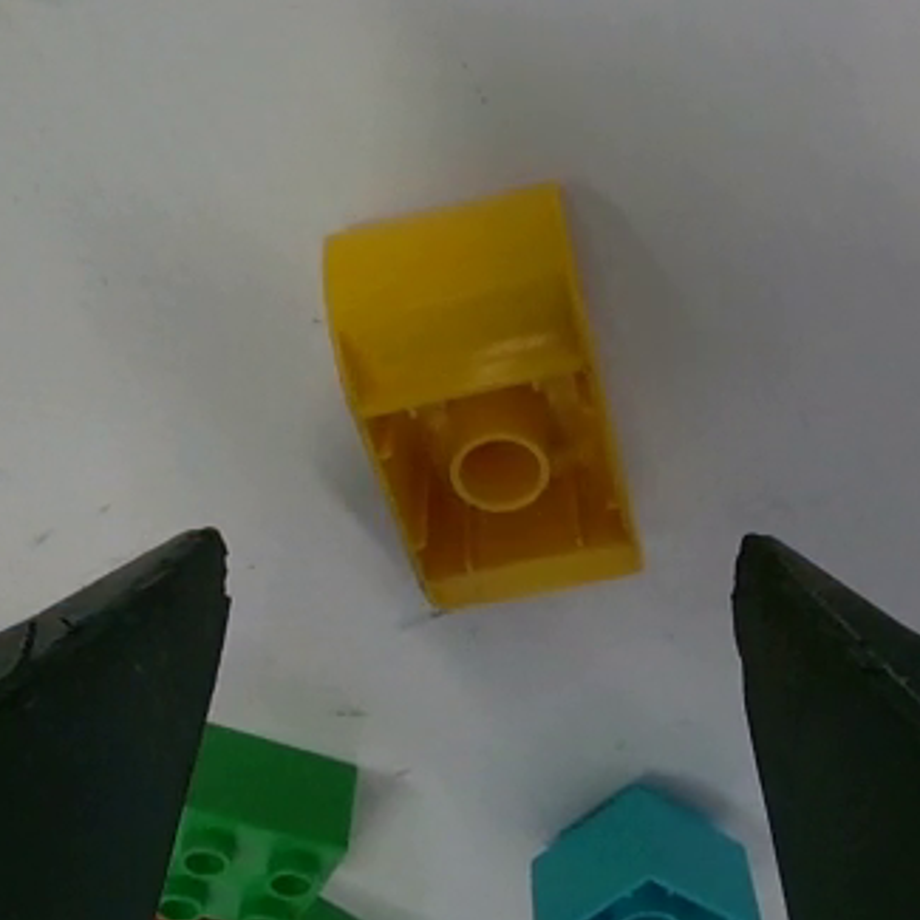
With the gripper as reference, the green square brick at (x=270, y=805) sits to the left.
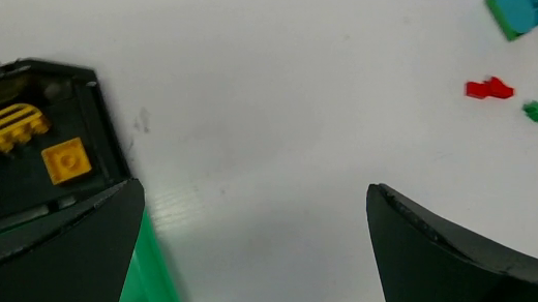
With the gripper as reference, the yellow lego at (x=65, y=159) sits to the left.
